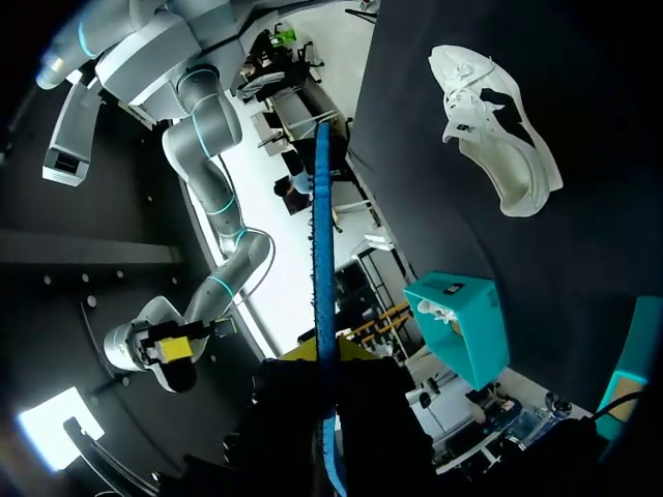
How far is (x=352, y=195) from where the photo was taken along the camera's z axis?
328.6cm

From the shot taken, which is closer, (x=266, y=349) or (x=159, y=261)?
(x=159, y=261)

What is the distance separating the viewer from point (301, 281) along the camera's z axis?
10.665 ft

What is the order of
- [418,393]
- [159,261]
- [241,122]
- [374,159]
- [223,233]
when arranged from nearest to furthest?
[223,233]
[374,159]
[159,261]
[418,393]
[241,122]

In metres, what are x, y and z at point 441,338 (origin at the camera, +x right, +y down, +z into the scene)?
(0.472, 0.355, 0.787)

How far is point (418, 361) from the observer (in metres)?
2.466

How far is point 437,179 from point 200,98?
0.614 m

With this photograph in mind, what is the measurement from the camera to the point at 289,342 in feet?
10.718

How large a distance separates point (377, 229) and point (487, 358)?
2761 millimetres

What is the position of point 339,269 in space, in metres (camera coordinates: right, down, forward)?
(0.126, 0.211, 2.894)

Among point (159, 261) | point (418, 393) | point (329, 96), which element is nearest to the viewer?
point (159, 261)

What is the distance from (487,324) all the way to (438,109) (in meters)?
0.512

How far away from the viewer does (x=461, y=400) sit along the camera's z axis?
2.107 m

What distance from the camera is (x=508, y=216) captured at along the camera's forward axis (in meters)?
0.310

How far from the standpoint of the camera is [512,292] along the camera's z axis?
367mm

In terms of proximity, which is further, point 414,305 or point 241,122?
point 241,122

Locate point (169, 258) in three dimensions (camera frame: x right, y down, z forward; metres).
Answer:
(-2.178, 0.061, 2.396)

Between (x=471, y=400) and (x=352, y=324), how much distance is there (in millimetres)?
1953

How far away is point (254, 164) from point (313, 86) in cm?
164.1

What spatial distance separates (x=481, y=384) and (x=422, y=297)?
336 millimetres

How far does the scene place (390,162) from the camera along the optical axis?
2.207 feet

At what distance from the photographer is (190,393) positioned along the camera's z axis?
1.821 metres

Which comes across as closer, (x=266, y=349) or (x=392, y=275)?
(x=266, y=349)
